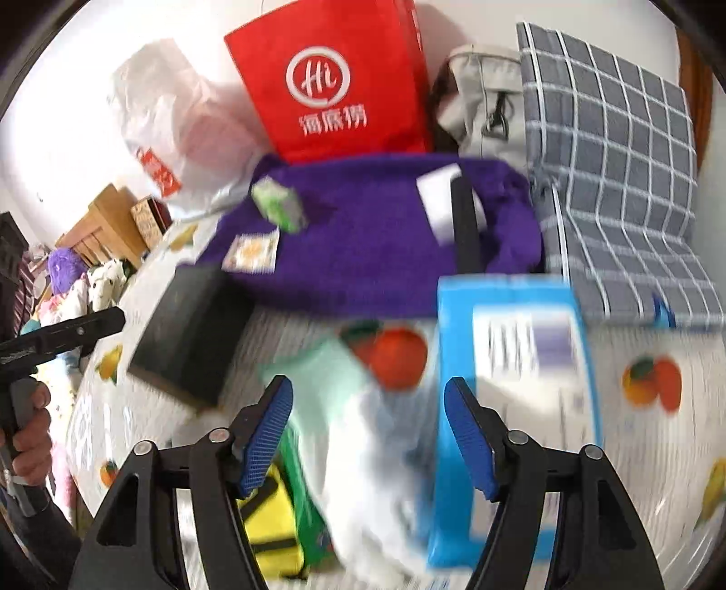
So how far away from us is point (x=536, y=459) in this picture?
~0.060 m
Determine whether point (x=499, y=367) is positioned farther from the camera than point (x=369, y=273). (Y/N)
N
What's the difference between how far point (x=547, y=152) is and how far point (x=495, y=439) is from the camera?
~0.123 m
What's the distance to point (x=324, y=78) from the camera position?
~0.248 m
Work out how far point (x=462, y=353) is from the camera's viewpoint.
~0.133 m
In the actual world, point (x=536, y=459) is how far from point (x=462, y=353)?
~0.076 m
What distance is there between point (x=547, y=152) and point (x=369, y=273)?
~0.214 m
